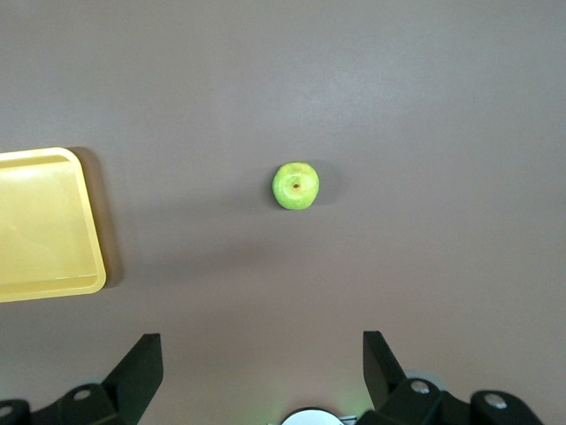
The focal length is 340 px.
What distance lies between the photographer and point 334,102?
0.571 meters

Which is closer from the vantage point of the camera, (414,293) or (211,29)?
(211,29)

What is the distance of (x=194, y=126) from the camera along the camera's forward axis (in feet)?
1.912

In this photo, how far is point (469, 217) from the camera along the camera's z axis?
60.8 cm

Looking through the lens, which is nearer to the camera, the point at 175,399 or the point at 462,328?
the point at 462,328

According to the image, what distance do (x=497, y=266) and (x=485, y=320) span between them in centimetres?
11.0

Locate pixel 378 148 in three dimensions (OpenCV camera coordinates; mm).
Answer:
(161, -112, 585)

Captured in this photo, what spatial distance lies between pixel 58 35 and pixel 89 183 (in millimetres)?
244

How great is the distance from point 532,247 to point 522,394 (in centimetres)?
31.1

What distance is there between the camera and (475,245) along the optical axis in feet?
2.032

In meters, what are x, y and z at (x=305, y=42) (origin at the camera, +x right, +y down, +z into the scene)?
(0.033, -0.278, 0.551)

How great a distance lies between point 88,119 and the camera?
583 mm

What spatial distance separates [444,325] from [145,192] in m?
0.612

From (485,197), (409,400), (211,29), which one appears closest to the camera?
(409,400)

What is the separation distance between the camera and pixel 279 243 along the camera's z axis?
0.625 meters

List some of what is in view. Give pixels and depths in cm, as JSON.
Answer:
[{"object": "apple", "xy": [296, 186], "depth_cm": 53.8}]

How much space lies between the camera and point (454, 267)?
2.063 feet

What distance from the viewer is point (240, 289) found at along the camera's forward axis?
0.645 meters
